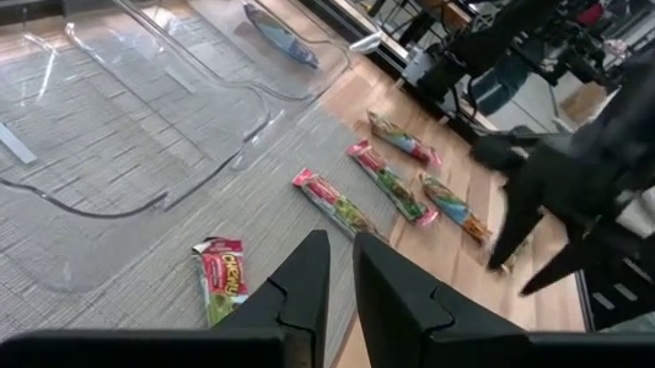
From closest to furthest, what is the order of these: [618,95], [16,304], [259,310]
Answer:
[259,310], [16,304], [618,95]

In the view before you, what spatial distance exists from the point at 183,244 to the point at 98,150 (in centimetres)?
10.5

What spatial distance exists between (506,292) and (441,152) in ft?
0.81

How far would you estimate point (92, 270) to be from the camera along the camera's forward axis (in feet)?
0.83

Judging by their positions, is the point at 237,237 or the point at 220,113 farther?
the point at 220,113

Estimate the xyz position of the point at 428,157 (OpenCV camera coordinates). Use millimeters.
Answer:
(149, -39, 600)

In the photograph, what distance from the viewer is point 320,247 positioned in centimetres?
9.3

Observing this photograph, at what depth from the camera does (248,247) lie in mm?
336

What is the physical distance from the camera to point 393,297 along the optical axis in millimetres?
72

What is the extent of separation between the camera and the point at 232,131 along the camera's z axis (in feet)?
1.36

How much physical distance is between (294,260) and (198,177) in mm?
288

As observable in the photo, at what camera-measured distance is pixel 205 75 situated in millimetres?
448

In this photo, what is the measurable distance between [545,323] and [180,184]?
0.47 m

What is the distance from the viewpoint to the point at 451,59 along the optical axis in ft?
2.34

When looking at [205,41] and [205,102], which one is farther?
[205,41]

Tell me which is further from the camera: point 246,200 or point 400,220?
point 400,220

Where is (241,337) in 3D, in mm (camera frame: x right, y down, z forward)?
(-7, 13, 34)

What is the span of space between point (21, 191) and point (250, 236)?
169mm

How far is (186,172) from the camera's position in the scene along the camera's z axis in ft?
1.14

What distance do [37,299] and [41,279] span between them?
0.01 metres

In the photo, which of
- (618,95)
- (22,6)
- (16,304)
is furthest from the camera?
(22,6)

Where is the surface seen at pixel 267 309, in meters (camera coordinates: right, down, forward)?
(-0.010, 0.020, 0.064)

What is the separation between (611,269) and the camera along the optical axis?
2.463 feet
